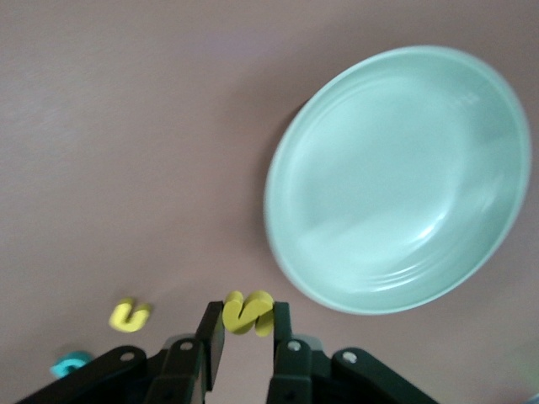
The true width of the blue plate is 19.9 cm.
